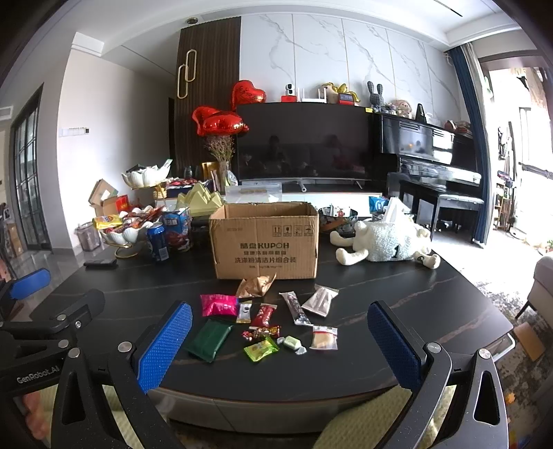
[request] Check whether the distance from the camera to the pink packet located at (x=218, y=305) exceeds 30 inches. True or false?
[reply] false
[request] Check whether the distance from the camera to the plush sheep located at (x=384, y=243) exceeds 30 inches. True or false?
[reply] false
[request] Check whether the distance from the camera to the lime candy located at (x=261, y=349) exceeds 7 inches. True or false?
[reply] true
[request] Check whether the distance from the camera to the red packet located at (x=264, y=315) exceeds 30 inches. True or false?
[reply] false
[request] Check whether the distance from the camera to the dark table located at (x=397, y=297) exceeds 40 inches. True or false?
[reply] false
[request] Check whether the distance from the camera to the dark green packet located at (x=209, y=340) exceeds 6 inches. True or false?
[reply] true
